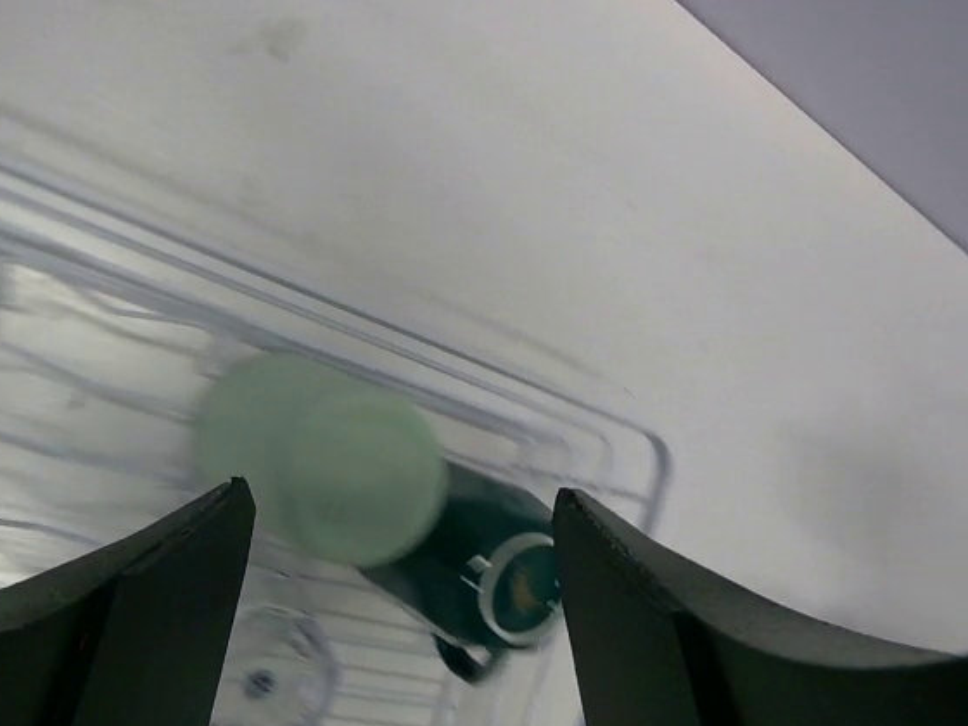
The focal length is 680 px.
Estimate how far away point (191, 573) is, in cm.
11.3
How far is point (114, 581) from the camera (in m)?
0.090
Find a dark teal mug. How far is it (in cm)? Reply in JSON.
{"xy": [477, 579], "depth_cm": 27.5}
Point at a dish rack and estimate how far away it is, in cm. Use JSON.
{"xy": [40, 445], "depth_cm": 32.3}
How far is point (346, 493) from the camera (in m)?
0.226
